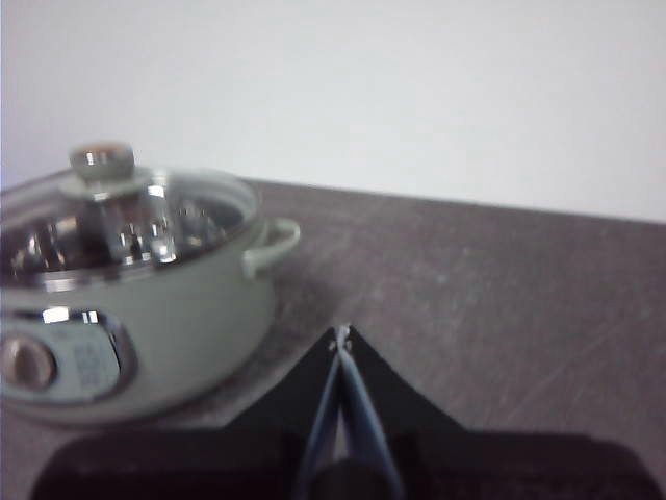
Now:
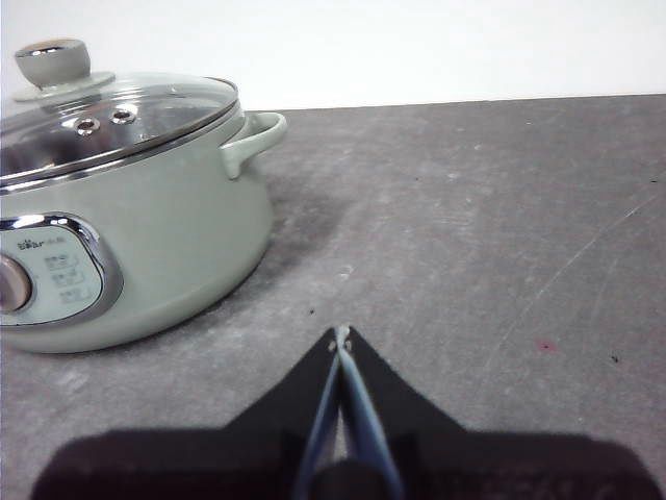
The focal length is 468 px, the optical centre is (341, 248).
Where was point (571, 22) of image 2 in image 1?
[559, 146]
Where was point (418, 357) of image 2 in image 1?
hidden
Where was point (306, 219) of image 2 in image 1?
[304, 306]
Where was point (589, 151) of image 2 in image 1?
[566, 271]
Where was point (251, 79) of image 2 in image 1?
[263, 153]
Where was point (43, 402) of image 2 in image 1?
hidden
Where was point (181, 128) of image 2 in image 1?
[211, 241]
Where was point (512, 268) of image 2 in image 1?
[488, 385]
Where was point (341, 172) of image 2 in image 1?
[340, 260]
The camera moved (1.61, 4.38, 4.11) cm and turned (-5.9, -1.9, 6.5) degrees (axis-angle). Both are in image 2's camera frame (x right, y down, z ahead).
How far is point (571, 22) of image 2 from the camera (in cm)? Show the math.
Same point in image 1: (559, 146)
Lens distortion: small
Corrected for the turn = (559, 146) rotated by (5.9, 1.9, -6.5) degrees = (569, 66)
Shift in y = 66 - 22 = 44 px
Pixels from centre = 66 - 248 = -182 px
Depth = (focal length × move down - pixels from centre × move ahead) / shift = (468 × 4.38 - (-182) × 4.11) / 44 = (2049.84 - (-748.02)) / 44 = 2797.86 / 44 = 63.6 cm
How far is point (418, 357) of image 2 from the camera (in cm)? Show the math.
Same point in image 1: hidden, so can't triangulate
Depth ≈ 29.6 cm
